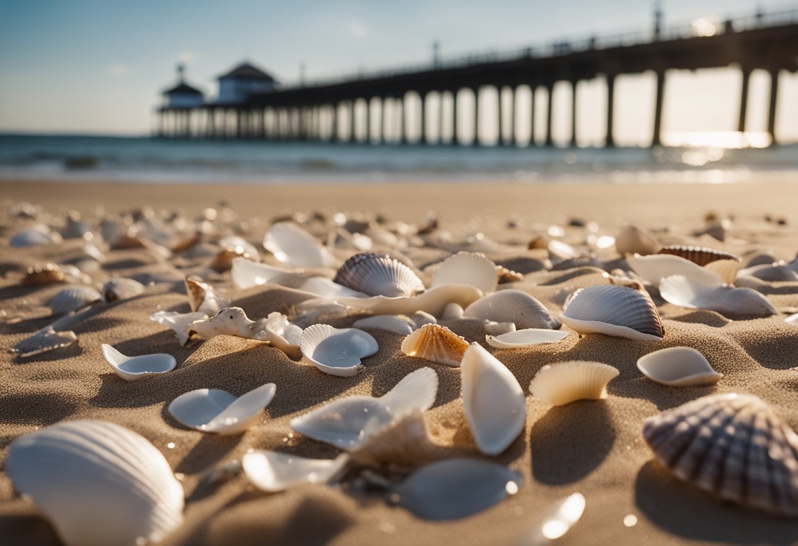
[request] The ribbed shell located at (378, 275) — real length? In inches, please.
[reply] 1.8 inches
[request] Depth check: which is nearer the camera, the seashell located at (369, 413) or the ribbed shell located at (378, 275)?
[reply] The seashell
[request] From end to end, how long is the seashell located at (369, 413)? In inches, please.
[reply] 2.2 inches
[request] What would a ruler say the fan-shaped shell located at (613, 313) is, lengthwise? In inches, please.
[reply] 1.8 inches
